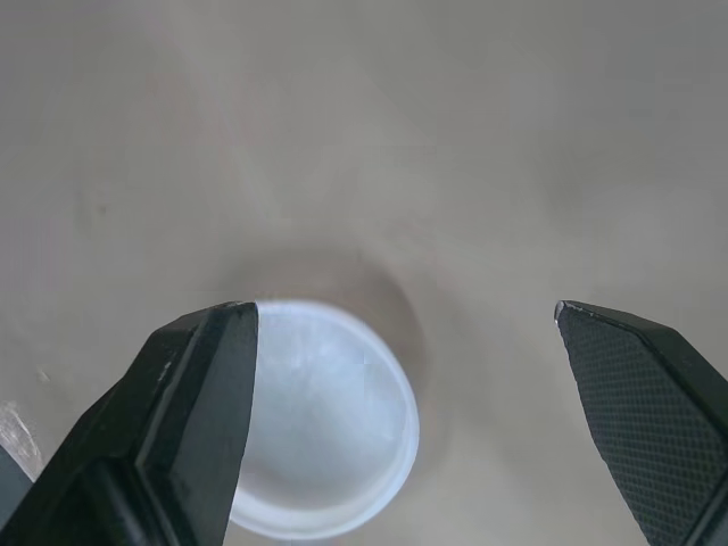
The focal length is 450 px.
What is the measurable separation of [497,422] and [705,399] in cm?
6.6

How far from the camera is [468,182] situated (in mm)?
117

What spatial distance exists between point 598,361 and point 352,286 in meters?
0.064

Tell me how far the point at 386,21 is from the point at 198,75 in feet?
0.167

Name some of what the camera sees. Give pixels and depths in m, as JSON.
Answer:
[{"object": "white lid", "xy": [329, 423], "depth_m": 0.132}]

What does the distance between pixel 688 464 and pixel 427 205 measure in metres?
0.078

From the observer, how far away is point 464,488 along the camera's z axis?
0.126 m

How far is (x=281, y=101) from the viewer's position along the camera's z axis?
117mm

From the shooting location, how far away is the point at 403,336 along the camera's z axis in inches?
4.96

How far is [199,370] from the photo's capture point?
0.219 ft

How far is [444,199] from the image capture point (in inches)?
4.67

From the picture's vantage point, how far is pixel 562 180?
0.111m

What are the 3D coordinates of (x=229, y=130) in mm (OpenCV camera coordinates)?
(-37, -39, 120)

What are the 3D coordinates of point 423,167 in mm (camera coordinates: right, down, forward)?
(15, -28, 117)

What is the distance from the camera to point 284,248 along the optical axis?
12.5 centimetres

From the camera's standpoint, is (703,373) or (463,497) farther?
(463,497)

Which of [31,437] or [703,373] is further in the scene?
[31,437]
